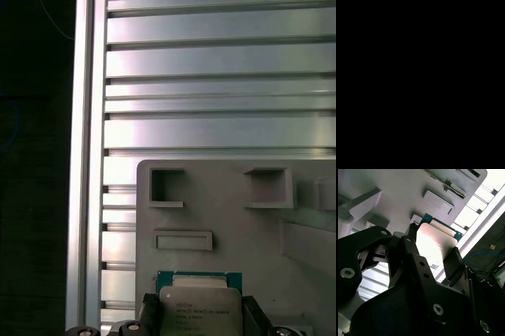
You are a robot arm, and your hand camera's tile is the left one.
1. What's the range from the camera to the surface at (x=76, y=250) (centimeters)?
28.0 cm
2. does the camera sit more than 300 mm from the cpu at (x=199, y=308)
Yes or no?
no
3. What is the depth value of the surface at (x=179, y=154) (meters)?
0.292 m
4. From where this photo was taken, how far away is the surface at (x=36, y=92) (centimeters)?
128.5 cm
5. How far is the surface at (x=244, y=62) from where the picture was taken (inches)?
11.8 in
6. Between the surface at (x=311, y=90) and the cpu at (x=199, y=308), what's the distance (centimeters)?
25.7 cm
